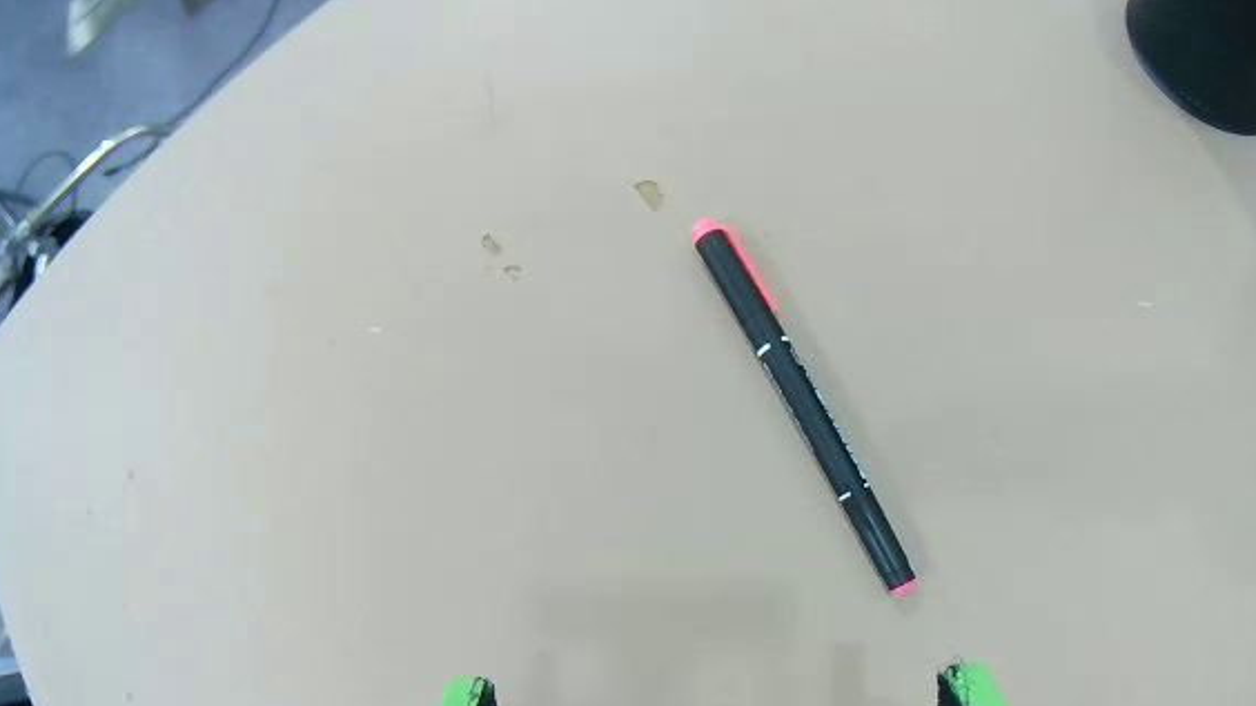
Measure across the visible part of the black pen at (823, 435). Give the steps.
Real span ~ 13.3 cm
Edge pixels: (704, 221), (909, 589)
Apparent span = sqrt((909 - 704)**2 + (589 - 221)**2) = 421 px
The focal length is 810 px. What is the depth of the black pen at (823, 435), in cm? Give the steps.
Depth = focal length * real span / apparent span = 810 * 13.3 / 421 = 25.6 cm
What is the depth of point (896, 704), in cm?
23.7
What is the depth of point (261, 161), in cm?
29.5
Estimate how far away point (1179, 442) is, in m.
0.23
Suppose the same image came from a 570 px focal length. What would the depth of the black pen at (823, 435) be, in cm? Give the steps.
Depth = focal length * real span / apparent span = 570 * 13.3 / 421 = 18.0 cm
